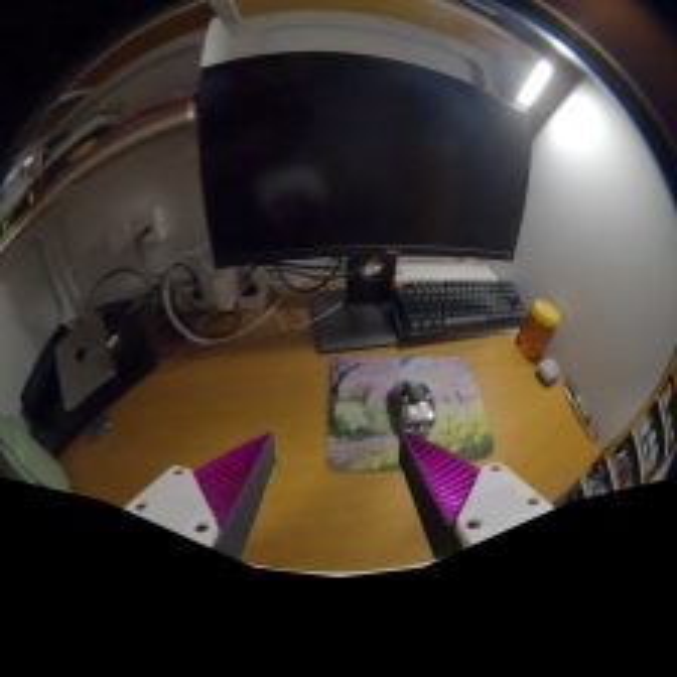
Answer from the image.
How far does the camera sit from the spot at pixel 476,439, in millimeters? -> 360 mm
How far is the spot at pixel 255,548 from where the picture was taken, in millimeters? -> 237 mm
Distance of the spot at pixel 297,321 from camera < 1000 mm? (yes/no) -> yes
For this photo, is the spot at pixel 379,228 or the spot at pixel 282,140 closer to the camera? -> the spot at pixel 282,140
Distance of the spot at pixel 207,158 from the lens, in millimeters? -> 254 mm
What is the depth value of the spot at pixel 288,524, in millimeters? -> 269 mm
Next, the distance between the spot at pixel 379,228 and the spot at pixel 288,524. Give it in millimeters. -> 429 mm
